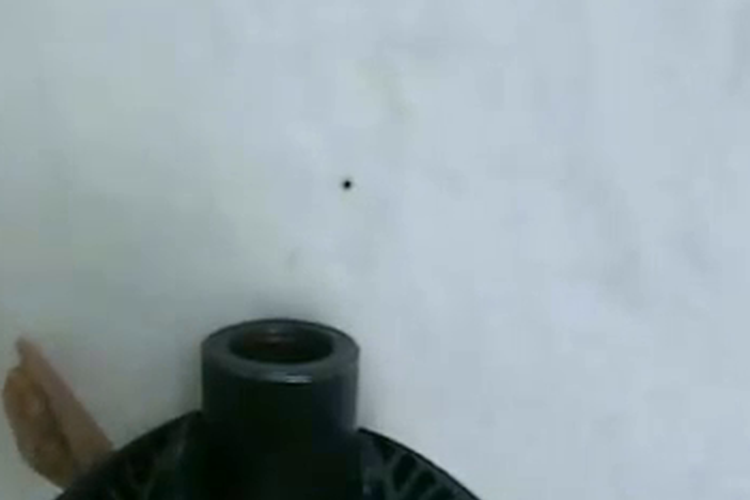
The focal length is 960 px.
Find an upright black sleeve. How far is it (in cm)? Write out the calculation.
Pixel: (278, 443)
Edges: (211, 480), (363, 478)
Size in pixels = √((363 - 211)² + (480 - 478)²) = 152 px
True size ≈ 1.8 cm
Depth = focal length · true size / size in pixels = 960 · 1.8 / 152 = 11.4 cm
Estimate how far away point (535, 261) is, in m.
0.110
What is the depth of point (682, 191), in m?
0.106
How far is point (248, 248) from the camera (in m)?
0.110
